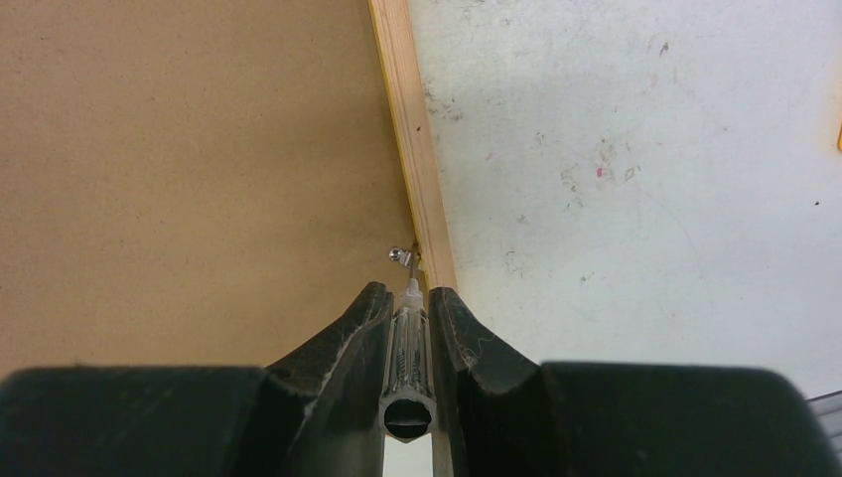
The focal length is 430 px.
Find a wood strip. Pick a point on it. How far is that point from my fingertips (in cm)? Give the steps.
Where the fingertips would meet: pixel (408, 291), depth ≈ 14.9 cm
Wood strip: pixel (407, 121), depth ≈ 20.9 cm
Forward = object depth − fingertip depth = 20.9 − 14.9 = 6.0 cm
Right of the fingertips ≈ -0.2 cm
Down from the fingertips ≈ -7.4 cm
Total distance = √(forward² + right² + down²) = √(6.0² + (-0.2)² + (-7.4)²) = 9.5 cm
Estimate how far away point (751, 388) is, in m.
0.033
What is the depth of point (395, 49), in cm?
19.5
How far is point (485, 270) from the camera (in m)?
0.250
